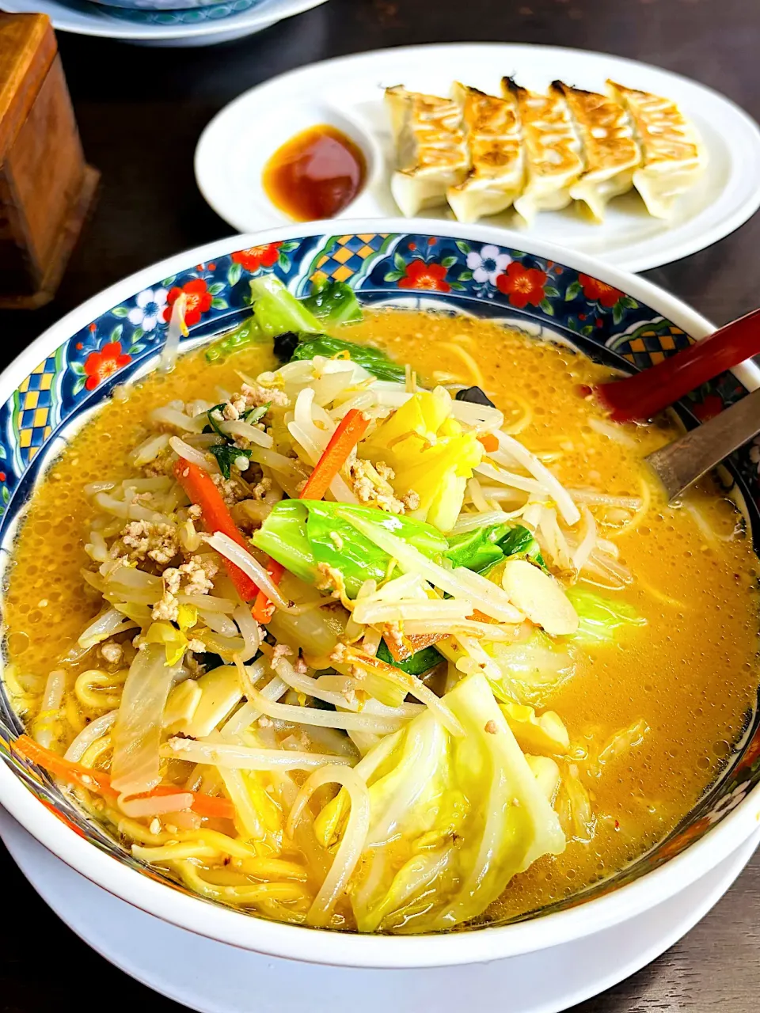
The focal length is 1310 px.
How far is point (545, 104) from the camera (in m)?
0.527
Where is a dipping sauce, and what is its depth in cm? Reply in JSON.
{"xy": [314, 173], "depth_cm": 52.7}
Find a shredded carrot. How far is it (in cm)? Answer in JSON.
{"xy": [104, 782], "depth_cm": 30.3}
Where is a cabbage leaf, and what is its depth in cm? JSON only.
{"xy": [449, 818], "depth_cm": 30.4}
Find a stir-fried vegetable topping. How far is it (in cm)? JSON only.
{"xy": [336, 640], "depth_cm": 30.7}
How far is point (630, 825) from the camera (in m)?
0.307
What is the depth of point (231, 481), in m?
0.335
